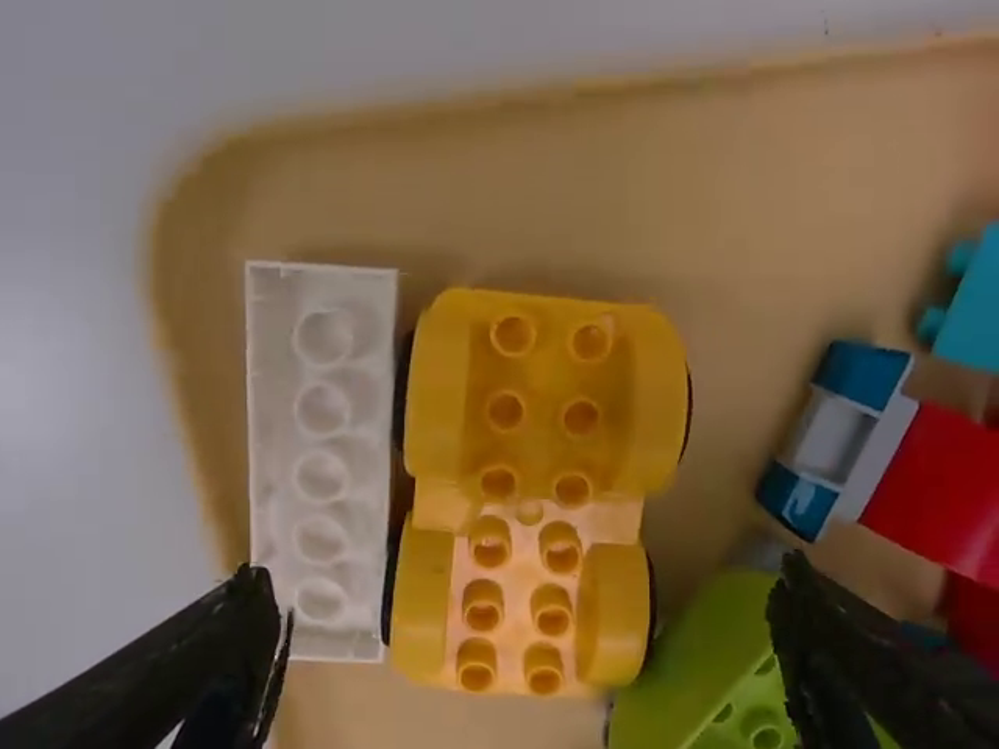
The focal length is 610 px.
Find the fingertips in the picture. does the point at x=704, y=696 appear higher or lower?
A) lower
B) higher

A)

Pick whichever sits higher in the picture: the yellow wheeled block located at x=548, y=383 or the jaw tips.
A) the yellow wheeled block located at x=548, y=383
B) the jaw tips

A)

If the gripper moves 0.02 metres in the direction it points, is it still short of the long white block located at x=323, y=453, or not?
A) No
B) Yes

B)

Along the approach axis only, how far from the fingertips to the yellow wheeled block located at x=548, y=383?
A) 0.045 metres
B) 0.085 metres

A)

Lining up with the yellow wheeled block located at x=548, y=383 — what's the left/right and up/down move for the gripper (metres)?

Right: 0.007 metres and up: 0.016 metres.

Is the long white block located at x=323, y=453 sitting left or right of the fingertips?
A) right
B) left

B)

